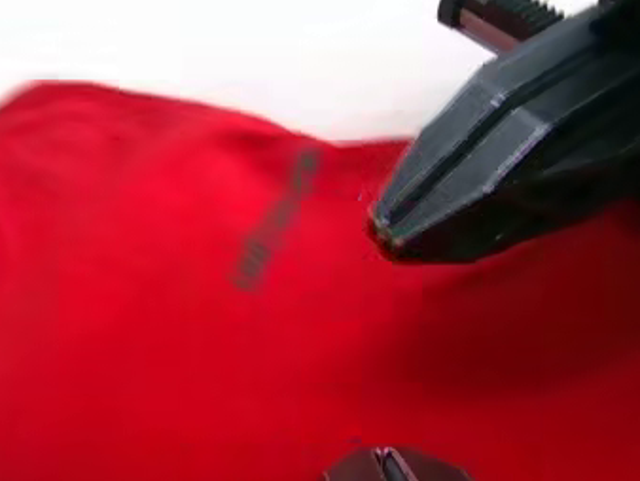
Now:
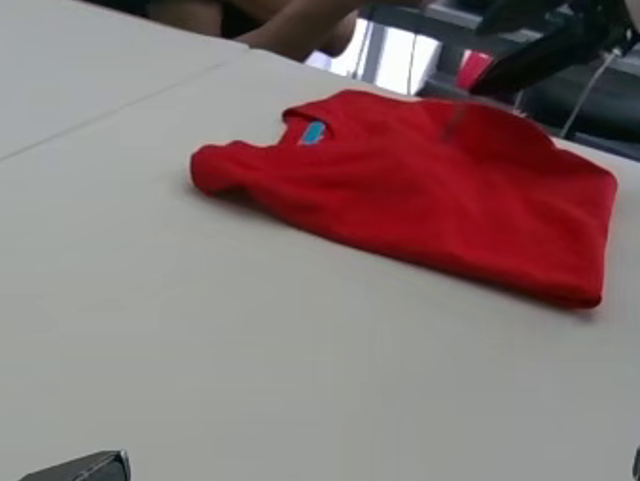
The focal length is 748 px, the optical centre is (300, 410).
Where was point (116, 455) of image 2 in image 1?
on the gripper
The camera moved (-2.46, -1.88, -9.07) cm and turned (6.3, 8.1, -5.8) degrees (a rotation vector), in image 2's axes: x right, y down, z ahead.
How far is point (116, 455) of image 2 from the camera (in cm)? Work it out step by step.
Same point in image 1: it moves with the camera, so can't triangulate
Depth ≈ 9.7 cm
